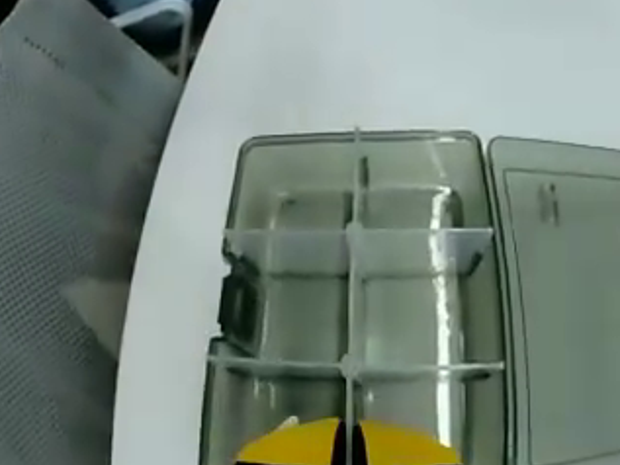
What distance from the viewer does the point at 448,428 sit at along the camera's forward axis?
167mm

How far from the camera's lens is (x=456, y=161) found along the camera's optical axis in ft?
0.618

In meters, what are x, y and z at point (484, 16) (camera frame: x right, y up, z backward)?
(0.136, 0.176, -0.280)

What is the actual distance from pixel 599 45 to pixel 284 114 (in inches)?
10.24

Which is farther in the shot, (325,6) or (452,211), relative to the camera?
(325,6)

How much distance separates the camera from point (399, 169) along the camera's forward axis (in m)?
0.207

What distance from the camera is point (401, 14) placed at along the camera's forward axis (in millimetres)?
294

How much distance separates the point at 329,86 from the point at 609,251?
20.1 centimetres

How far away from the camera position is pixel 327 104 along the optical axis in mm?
262

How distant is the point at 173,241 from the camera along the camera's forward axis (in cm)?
23.8

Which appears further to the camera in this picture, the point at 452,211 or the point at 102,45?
the point at 102,45

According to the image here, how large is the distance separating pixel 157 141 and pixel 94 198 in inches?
2.70

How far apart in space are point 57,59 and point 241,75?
0.448 ft

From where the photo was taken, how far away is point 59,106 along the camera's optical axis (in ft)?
0.737

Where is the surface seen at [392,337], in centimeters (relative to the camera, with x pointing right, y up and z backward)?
(3.9, -5.0, -19.1)

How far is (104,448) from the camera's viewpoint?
20.3cm

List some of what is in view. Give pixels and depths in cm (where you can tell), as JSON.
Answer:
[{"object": "lid", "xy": [601, 307], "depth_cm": 15.4}, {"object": "clear divider", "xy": [349, 286]}, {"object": "plastic box", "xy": [233, 348], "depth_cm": 16.9}]

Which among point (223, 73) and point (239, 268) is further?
point (223, 73)
